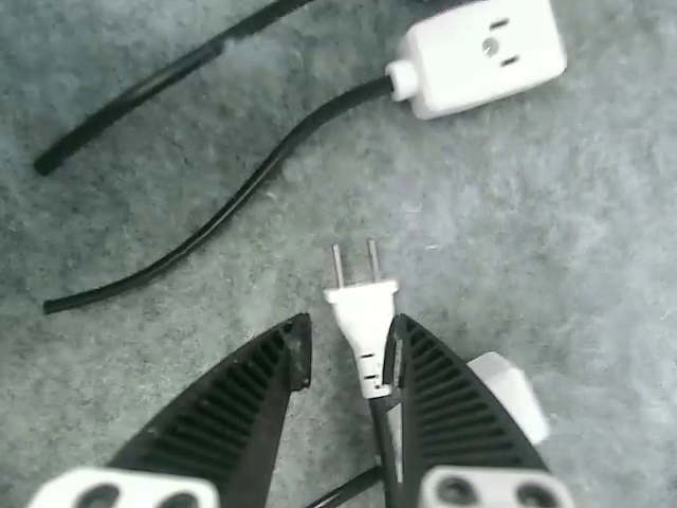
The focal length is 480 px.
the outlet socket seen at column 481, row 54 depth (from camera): 15.0 centimetres
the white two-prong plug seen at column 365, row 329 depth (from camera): 16.4 centimetres
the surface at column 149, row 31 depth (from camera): 14.9 centimetres
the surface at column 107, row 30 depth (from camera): 14.6 centimetres
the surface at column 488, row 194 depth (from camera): 17.1 centimetres
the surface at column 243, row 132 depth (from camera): 15.5 centimetres
